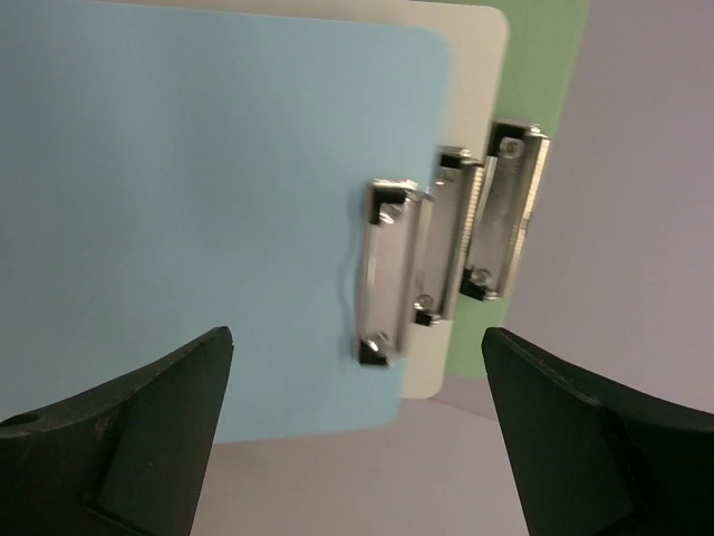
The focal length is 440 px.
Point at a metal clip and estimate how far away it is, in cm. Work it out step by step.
Position in the image: (519, 145)
Edge pixels: (484, 299), (523, 123)
Size in pixels = sqrt((523 - 484)^2 + (299 - 123)^2) = 180 px
True size: about 9.6 cm
Distance from the camera = focal length * true size / size in pixels = 440 * 9.6 / 180 = 23.5 cm
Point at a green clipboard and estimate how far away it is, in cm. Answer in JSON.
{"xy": [547, 27], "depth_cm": 19.1}
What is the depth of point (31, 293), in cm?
17.7
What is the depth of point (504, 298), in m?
0.26
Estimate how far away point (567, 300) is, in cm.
32.7
